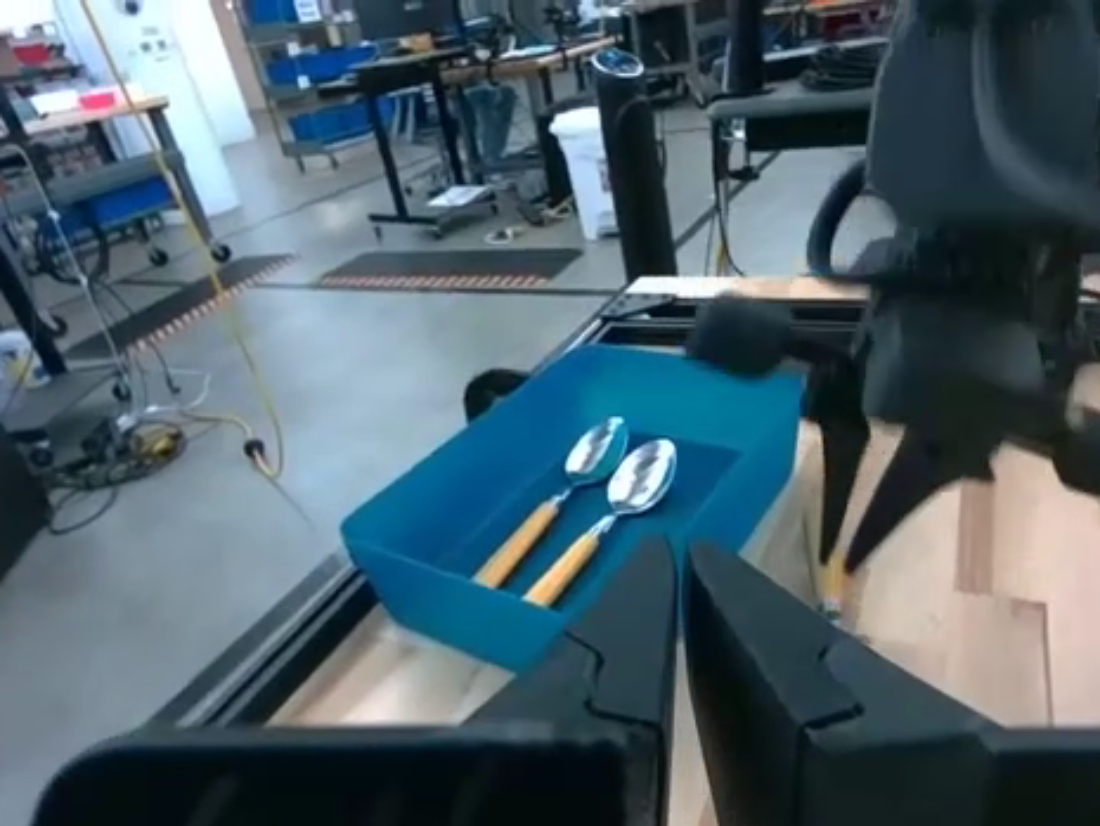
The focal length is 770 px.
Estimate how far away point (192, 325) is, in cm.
377.4
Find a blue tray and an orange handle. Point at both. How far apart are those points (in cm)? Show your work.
Blue tray: at (429, 528), depth ≈ 47.6 cm
Orange handle: at (509, 555), depth ≈ 46.9 cm
Difference in the image plane ≈ 5.3 cm
Depth difference = 47.6 - 46.9 = 0.7 cm
Total distance = sqrt(difference in the image plane^2 + depth difference^2) = sqrt(5.3^2 + 0.7^2) = 5.3 cm
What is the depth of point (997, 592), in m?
0.396
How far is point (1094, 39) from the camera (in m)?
0.203
